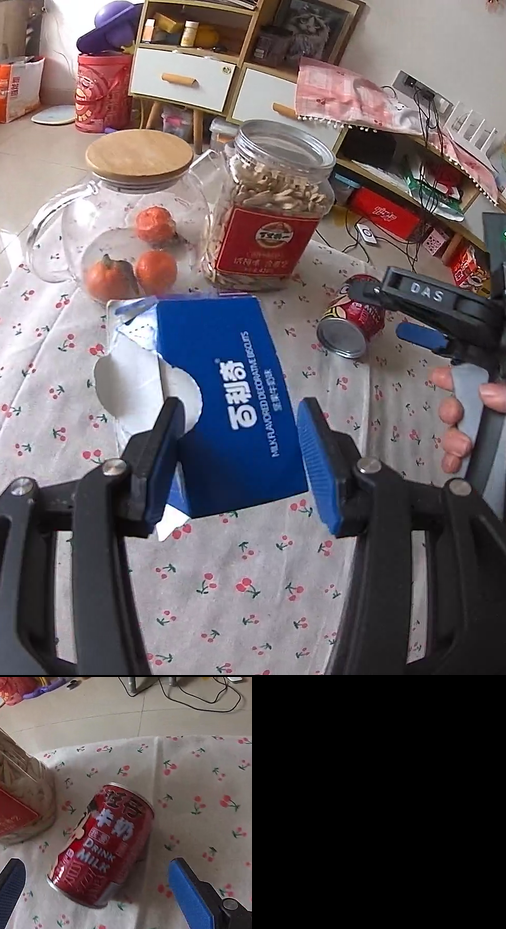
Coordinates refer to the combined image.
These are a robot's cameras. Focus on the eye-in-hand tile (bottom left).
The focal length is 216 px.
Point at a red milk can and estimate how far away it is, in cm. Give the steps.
Position in the image: (102, 845)
Endpoints: (72, 900), (136, 794)
Apparent span = √((136 - 72)² + (900 - 794)²) = 124 px
True span ≈ 8.3 cm
Depth = focal length × true span / apparent span = 216 × 8.3 / 124 = 14.5 cm
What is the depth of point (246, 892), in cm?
12.6
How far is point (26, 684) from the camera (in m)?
1.08
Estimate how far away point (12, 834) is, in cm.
21.2
